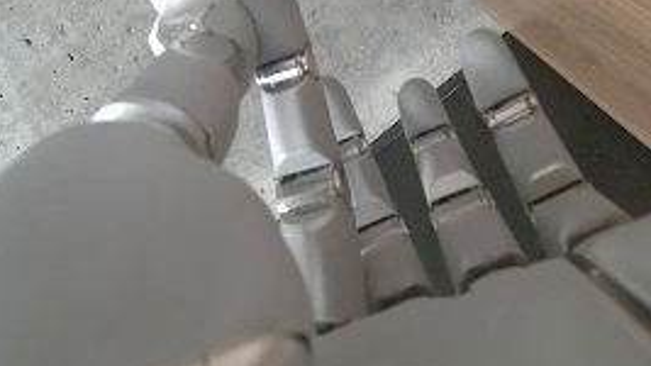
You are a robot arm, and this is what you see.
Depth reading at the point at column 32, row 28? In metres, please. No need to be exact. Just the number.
0.76
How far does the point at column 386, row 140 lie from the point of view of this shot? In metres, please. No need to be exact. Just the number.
0.89
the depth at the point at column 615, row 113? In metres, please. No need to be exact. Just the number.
0.60
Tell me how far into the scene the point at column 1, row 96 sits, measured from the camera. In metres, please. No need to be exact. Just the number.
0.80
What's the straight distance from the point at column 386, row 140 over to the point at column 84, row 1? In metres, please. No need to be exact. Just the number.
0.49
